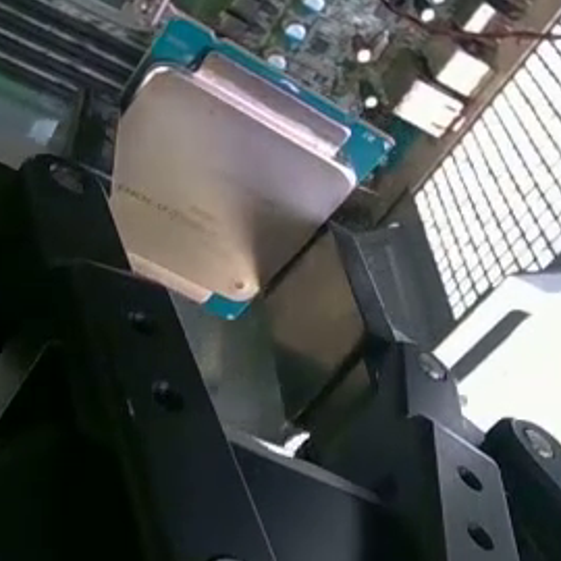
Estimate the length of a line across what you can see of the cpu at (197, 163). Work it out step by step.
True span ~ 4.0 cm
Edge pixels: (122, 118), (312, 233)
Apparent span = sqrt((312 - 122)**2 + (233 - 118)**2) = 222 px
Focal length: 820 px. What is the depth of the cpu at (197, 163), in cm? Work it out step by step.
Depth = focal length * true span / apparent span = 820 * 4.0 / 222 = 14.8 cm
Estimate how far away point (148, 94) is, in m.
0.135
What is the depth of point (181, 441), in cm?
7.4
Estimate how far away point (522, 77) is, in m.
0.299
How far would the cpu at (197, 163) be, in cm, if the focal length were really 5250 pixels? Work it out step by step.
Depth = focal length * true span / apparent span = 5250 * 4.0 / 222 = 94.6 cm
